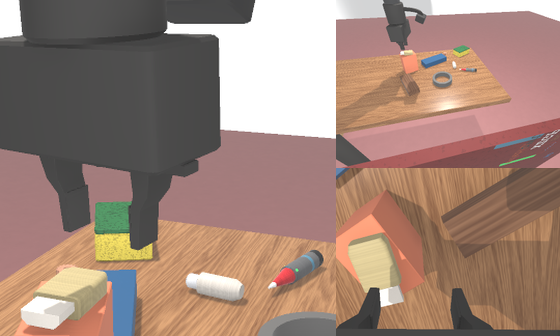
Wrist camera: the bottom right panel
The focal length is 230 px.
Q: Should the TCP slide left or right to align with the plug?
a) left
b) right
A: a)
Q: Side offset from my fingertips to the box near [392, 229]?
a) left: 0.8 inches
b) right: 0.8 inches
A: a)
Q: From the camera's perspective on the wrist, up or down to point at the box near [392, 229]?
a) down
b) up
A: b)
Q: Tell me if the block near [507, 205] is further right than the fingers.
a) Yes
b) No
A: a)
